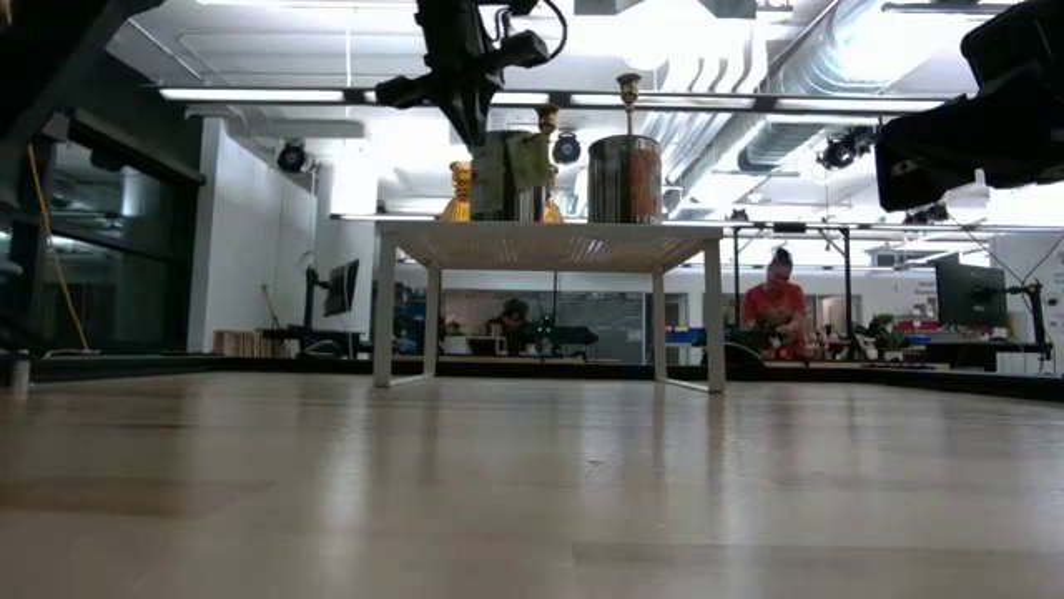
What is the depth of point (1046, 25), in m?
0.331
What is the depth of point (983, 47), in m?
0.365
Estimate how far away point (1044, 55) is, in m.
0.336
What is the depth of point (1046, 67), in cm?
33.7
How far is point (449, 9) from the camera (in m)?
0.529
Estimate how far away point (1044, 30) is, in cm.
33.0
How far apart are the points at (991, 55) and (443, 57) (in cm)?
44.1
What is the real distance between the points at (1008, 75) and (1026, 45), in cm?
4.3
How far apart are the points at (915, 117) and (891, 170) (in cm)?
11.4
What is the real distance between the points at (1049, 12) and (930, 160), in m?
0.108
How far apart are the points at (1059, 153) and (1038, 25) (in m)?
0.080
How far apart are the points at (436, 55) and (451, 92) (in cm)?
3.7
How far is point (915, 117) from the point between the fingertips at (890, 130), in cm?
1.4
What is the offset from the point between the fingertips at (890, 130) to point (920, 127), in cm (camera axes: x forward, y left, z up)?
-0.6, -1.4, 0.0
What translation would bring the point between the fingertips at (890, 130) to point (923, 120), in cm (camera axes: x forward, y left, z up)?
-0.6, -1.6, 0.4
